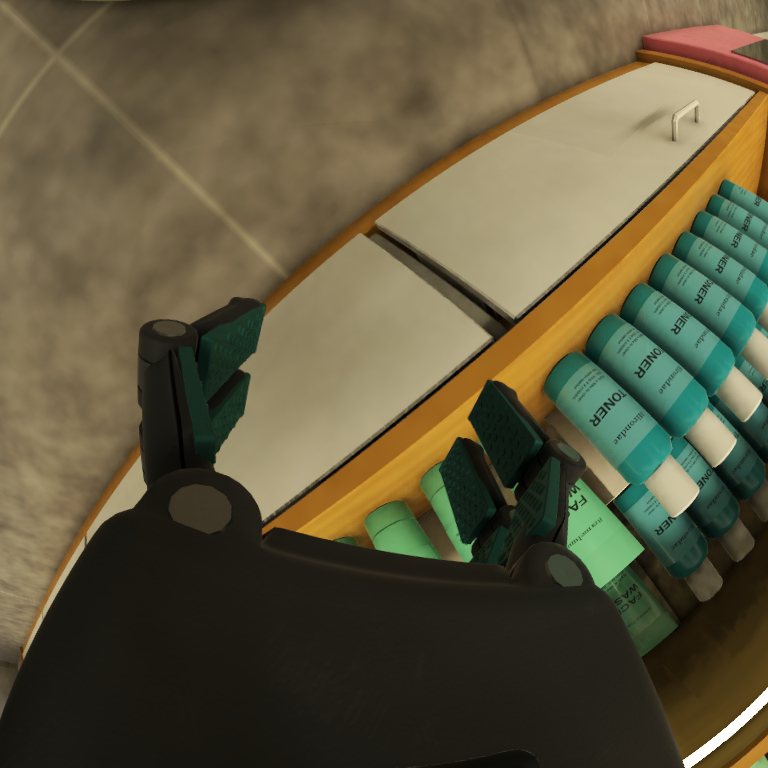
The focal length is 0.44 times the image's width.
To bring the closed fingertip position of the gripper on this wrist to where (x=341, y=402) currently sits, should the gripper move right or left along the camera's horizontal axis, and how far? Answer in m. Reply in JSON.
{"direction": "left", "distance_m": 0.030}

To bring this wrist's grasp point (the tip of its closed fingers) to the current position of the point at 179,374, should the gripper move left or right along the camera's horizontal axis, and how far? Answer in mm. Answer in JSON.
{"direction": "left", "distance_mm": 32}

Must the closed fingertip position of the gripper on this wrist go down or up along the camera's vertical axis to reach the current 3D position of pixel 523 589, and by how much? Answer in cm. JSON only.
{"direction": "down", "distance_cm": 2.1}

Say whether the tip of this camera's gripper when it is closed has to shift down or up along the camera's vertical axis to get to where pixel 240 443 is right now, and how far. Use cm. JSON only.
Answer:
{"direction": "down", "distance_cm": 5.8}

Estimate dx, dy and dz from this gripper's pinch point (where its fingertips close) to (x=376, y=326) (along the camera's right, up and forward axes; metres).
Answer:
(0.001, 0.065, 0.198)

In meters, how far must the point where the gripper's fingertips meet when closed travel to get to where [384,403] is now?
0.151

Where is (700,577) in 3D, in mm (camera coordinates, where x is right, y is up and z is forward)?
(317, -193, 185)

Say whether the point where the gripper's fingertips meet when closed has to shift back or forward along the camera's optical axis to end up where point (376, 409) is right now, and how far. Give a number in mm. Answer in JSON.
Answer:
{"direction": "forward", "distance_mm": 152}

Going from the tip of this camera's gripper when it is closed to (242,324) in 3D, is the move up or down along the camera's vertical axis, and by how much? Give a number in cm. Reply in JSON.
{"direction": "up", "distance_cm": 2.7}

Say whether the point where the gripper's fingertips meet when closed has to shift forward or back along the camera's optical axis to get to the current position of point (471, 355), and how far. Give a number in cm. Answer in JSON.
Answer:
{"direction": "forward", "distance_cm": 13.1}

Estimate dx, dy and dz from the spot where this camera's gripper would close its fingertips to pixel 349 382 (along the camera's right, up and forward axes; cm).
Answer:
(-2.3, 1.0, 18.1)

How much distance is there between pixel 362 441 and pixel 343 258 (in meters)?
0.260

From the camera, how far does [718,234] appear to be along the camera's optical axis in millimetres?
218

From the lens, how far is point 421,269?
365 millimetres

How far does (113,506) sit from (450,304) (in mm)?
695

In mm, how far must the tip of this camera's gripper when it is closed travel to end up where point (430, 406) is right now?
130

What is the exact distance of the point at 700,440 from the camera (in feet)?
0.605

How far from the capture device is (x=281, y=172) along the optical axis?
0.380 metres

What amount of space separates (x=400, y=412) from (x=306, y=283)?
0.849 feet

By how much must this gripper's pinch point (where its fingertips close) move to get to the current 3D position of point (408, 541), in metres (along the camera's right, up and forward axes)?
(0.030, -0.125, 0.135)
